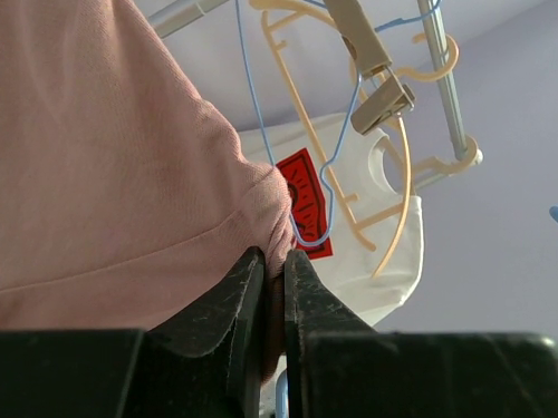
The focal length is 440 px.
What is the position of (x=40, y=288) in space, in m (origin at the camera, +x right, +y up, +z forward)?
(-0.092, -0.030, 0.169)

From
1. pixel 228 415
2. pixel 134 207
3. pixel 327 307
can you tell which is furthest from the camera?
pixel 134 207

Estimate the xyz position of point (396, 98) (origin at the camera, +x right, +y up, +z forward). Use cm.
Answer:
(9.5, 8.9, 35.0)

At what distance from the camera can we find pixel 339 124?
0.847 metres

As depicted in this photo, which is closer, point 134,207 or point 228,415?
point 228,415

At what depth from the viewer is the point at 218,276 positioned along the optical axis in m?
0.149

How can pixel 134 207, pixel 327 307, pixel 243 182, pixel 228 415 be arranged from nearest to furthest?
1. pixel 228 415
2. pixel 327 307
3. pixel 243 182
4. pixel 134 207

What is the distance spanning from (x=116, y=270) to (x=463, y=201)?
0.771m

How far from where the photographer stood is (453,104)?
57.7 centimetres

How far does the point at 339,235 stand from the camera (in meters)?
0.712

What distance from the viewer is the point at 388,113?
0.361m

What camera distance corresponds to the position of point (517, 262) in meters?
0.746

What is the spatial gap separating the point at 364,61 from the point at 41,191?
296 mm

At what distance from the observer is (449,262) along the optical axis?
2.594 ft

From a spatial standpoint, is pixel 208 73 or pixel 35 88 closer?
pixel 35 88

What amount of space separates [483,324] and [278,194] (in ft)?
2.396

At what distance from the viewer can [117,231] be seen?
160 millimetres

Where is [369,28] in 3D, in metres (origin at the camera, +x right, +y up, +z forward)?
(0.082, 0.163, 0.389)

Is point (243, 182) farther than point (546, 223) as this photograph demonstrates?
No

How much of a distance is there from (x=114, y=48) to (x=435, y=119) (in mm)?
826

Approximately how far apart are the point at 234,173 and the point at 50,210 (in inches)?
3.18

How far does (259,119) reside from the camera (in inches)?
35.36
